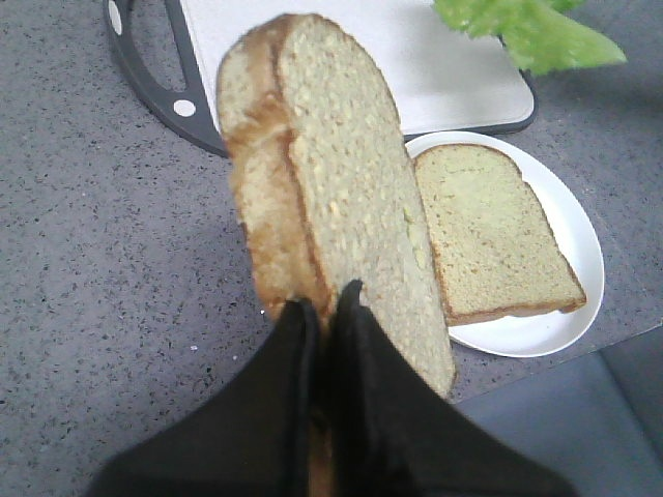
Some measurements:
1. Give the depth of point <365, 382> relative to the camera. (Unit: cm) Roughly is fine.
8 centimetres.
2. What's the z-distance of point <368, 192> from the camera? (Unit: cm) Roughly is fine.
16 centimetres.
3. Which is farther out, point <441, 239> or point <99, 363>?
Point <441, 239>.
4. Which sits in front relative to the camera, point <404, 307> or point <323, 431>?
Point <323, 431>.
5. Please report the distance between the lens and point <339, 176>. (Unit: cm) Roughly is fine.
14 centimetres.
